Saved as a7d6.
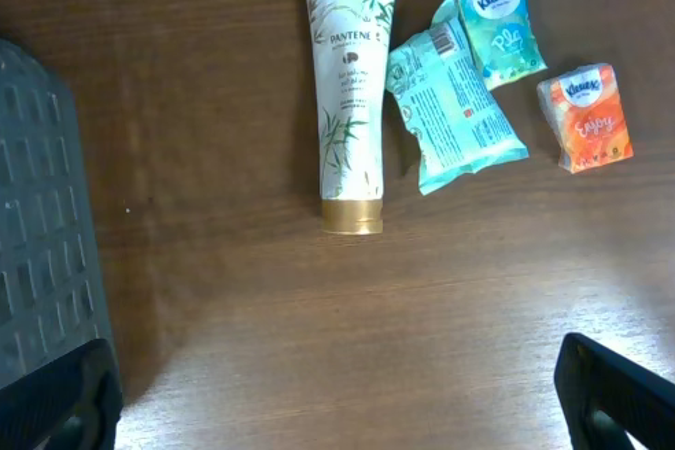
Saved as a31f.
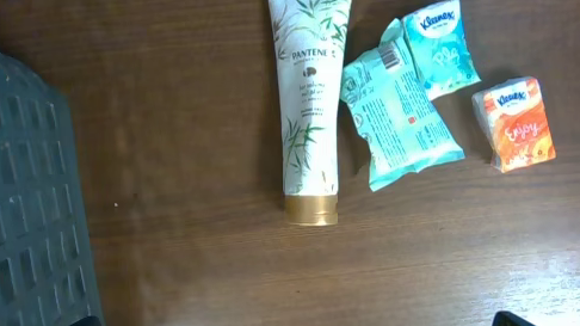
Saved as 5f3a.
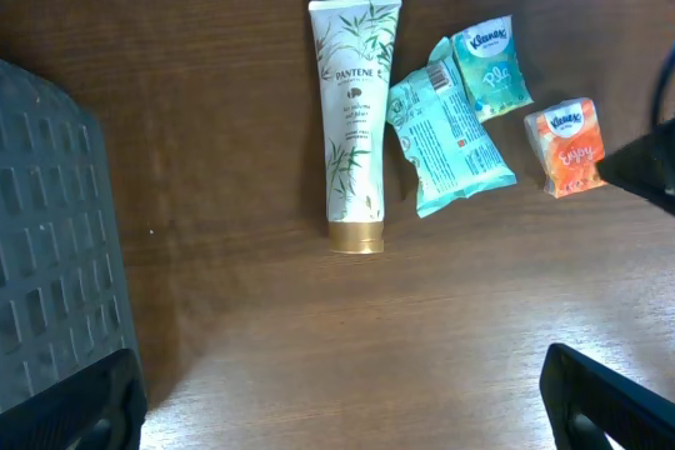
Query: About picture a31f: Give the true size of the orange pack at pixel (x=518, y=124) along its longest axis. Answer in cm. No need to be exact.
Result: I'd guess 8 cm.
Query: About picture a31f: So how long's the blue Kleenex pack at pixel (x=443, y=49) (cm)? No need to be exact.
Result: My estimate is 7 cm.
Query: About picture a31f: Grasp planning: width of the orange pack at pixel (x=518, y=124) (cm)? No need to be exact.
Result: 5 cm or so.
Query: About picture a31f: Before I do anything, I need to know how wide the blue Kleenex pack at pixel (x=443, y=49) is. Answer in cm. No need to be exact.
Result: About 5 cm.
